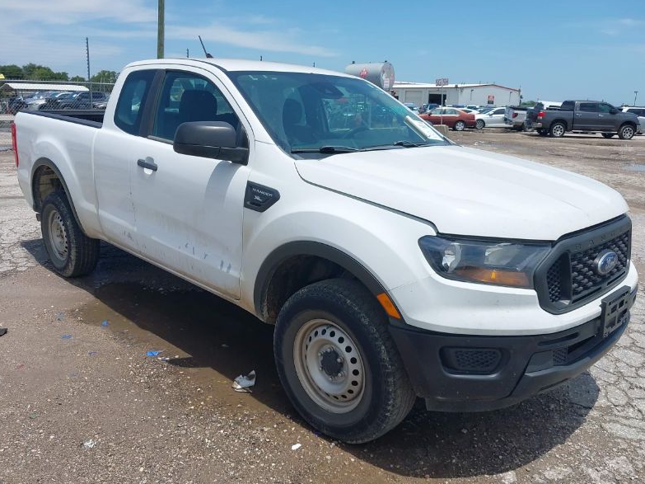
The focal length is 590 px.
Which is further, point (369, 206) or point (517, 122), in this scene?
point (517, 122)

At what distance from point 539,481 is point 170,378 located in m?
2.22

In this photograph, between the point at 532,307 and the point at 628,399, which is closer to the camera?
the point at 532,307

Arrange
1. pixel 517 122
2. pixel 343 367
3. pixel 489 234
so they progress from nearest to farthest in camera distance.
pixel 489 234 < pixel 343 367 < pixel 517 122

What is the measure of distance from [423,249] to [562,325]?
696 mm

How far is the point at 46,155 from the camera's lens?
5.19 m

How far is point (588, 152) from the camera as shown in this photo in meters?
20.8

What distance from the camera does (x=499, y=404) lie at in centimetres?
267

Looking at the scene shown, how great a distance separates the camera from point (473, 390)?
2.60 metres

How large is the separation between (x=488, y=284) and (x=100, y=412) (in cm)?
226

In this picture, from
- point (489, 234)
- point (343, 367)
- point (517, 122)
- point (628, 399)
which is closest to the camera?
point (489, 234)

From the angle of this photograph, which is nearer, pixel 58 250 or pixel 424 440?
pixel 424 440

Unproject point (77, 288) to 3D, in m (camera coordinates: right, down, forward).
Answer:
(-2.20, 0.42, 5.32)

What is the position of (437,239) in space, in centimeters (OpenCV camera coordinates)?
(50, -1, 254)

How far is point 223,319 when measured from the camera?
4.75 metres

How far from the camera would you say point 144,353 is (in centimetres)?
409

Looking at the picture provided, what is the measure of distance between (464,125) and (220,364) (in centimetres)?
3416

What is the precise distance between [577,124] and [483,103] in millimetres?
49322

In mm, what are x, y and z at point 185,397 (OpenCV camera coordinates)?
(-811, 924, 3503)

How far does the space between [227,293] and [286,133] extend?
103 cm

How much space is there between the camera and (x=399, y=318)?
2601 mm

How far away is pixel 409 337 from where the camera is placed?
2.57 metres

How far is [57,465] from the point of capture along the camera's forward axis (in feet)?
9.41
